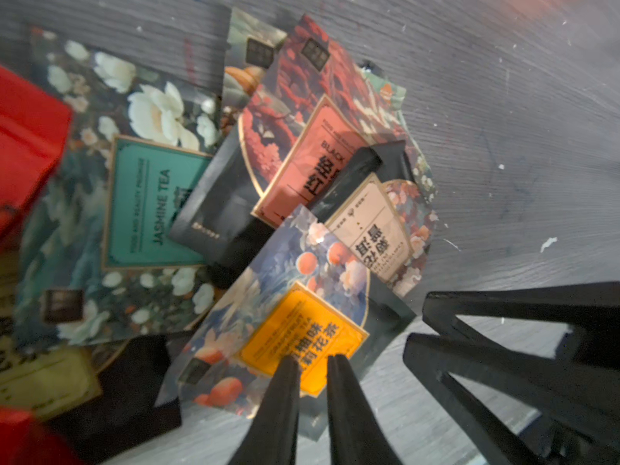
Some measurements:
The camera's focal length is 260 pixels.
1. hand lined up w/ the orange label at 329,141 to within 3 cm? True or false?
False.
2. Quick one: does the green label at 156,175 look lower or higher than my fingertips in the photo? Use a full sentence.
The green label at 156,175 is higher in the photo.
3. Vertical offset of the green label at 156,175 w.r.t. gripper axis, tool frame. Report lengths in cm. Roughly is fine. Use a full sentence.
Seen from the wrist camera, the green label at 156,175 sits off the gripper axis vertically, at 6 cm up.
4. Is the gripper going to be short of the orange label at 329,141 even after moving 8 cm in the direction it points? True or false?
False.
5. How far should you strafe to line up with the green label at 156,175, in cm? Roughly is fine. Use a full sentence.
The lateral shift required before the jaws line up with the green label at 156,175 is 5 cm left.
